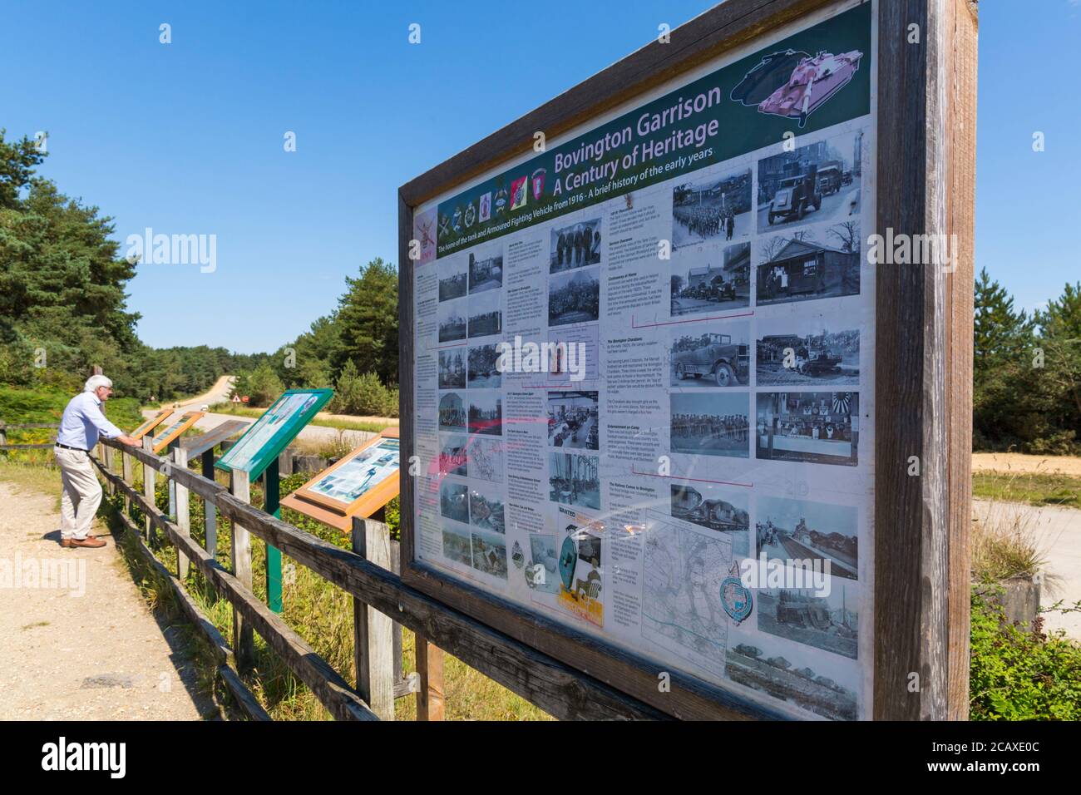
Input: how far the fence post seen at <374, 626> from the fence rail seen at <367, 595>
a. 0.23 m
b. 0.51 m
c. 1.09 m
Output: a
